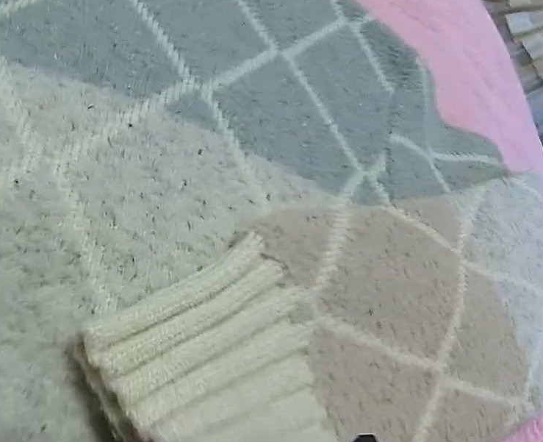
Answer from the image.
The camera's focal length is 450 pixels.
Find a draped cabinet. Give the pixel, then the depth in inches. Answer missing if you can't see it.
missing
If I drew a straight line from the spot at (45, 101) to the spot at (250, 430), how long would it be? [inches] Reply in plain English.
It comes to 4.3 inches.
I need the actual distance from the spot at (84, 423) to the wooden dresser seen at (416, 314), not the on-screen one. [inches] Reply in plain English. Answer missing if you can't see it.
missing
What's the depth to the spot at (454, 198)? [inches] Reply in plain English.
8.6 inches.
